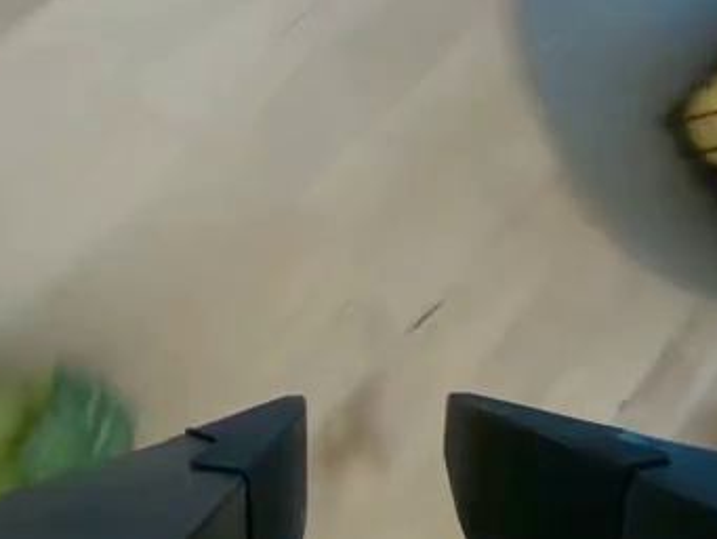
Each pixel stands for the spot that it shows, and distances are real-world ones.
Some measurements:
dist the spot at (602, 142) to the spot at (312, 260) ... 21.4 centimetres
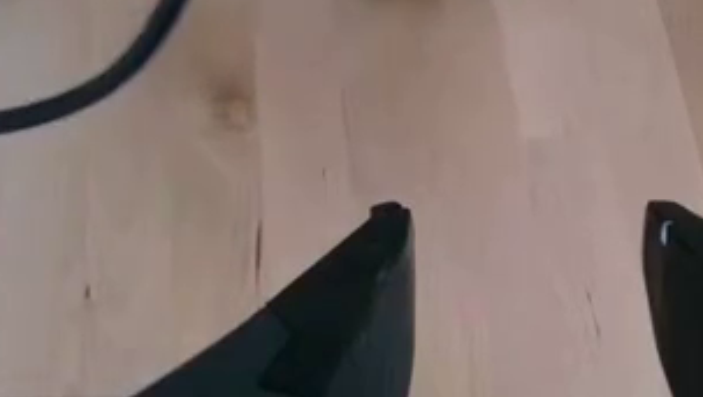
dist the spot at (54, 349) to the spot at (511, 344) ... 22.8 centimetres
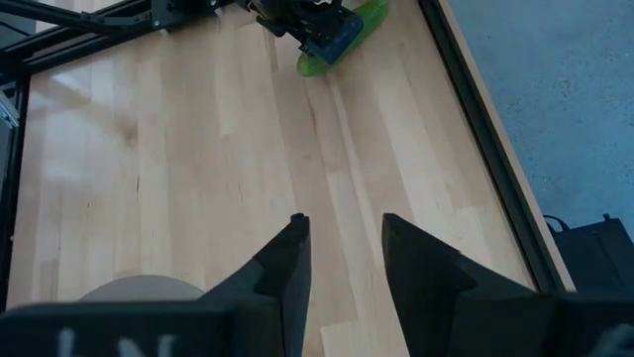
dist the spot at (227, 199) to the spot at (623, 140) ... 135.6 centimetres
